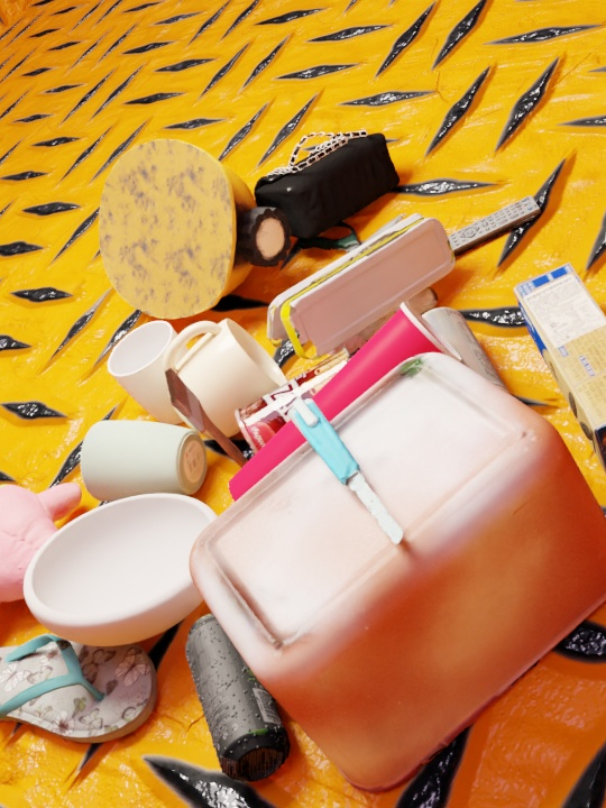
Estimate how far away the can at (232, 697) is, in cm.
78.1
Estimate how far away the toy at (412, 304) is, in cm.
103.5
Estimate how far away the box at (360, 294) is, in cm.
99.4
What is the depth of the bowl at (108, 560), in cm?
90.2
